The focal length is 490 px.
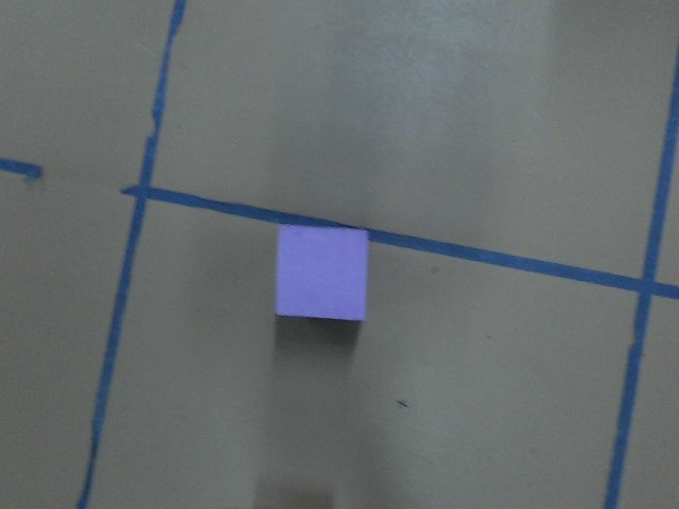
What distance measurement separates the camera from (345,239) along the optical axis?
12.92 inches

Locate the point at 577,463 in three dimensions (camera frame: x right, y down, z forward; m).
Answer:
(0.180, 0.160, 0.371)

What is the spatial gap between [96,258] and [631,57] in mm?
453

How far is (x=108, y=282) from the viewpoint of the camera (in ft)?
1.30

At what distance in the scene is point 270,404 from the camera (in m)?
0.39

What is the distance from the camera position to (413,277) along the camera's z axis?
0.38m

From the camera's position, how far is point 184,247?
0.40m

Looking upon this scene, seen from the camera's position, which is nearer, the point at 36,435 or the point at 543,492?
the point at 543,492

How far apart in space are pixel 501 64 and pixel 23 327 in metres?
0.44

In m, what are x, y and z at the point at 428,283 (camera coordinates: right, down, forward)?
(0.068, 0.024, 0.383)

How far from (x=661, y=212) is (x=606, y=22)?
154 millimetres

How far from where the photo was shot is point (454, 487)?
0.38 meters

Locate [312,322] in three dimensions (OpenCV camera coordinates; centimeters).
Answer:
(-2.2, 5.5, 38.7)

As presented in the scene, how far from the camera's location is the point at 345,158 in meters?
0.39

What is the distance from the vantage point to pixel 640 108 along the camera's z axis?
1.240 ft

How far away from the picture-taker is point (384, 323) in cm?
38.4

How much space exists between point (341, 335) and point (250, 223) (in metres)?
0.12

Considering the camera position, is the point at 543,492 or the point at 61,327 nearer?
the point at 543,492

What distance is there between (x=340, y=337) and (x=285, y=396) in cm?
6.3

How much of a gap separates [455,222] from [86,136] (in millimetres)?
308
